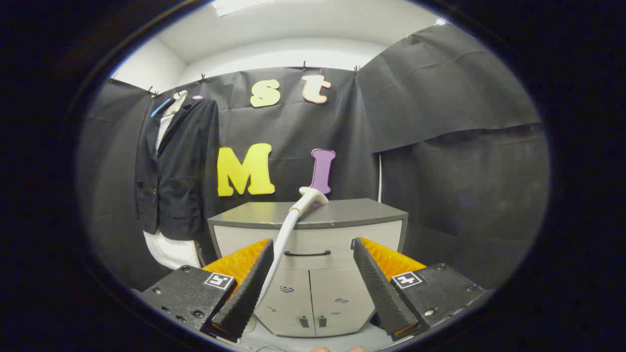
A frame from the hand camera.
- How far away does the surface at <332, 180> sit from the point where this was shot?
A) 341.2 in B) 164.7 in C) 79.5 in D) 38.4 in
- D)
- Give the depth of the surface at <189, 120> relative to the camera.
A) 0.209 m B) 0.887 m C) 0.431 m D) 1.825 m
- C)
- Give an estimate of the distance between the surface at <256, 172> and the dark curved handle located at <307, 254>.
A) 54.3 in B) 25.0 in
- B)
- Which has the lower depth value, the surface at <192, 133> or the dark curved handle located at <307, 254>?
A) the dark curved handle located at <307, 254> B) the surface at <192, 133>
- A)
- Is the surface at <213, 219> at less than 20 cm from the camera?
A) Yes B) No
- B)
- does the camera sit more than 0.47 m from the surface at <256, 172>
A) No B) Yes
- B)
